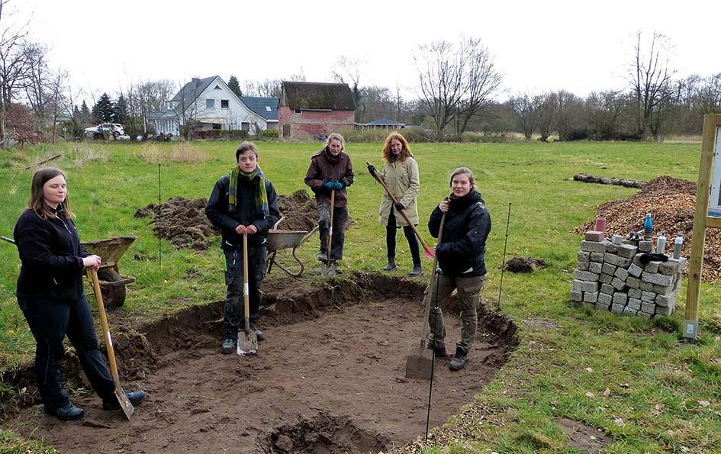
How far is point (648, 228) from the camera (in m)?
5.762
